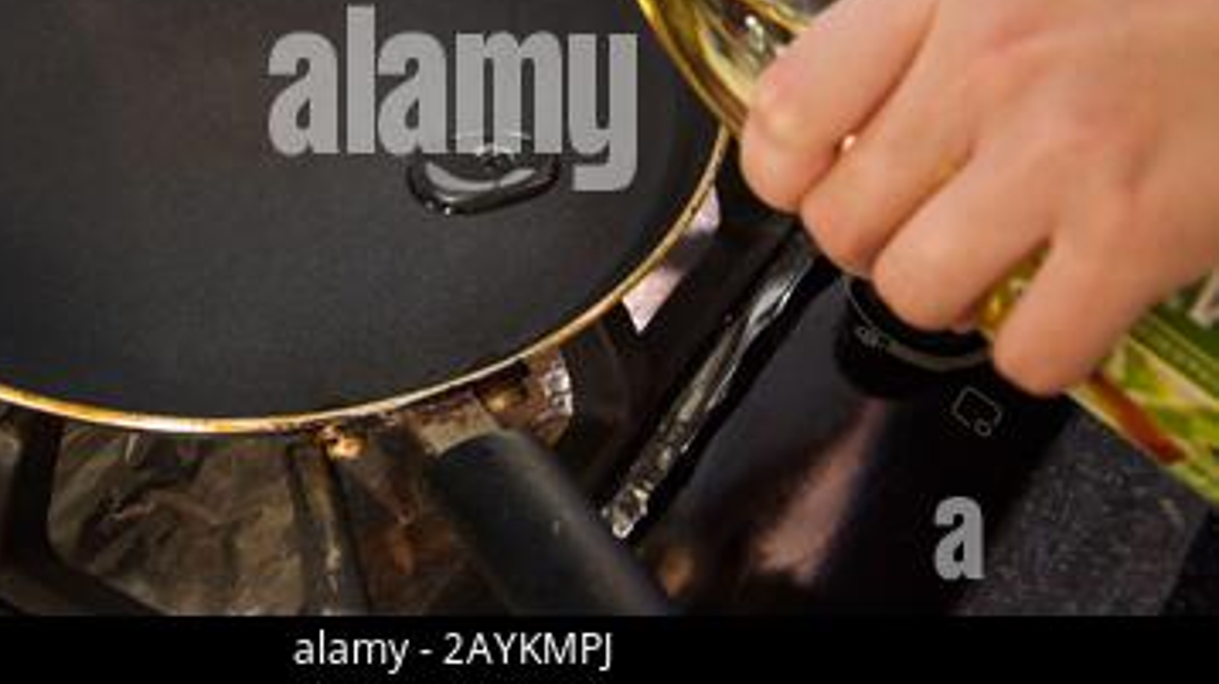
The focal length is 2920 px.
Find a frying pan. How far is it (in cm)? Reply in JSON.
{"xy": [137, 93], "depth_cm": 72.8}
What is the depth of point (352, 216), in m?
0.701
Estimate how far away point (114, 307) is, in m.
0.681
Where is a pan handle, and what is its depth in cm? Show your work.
Location: (536, 532)
Edge pixels: (434, 450), (662, 614)
Size in pixels = sqrt((662 - 434)^2 + (614 - 450)^2) = 281 px
Actual size: about 5.6 cm
Distance = focal length * actual size / size in pixels = 2920 * 5.6 / 281 = 58.2 cm
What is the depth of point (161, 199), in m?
0.704
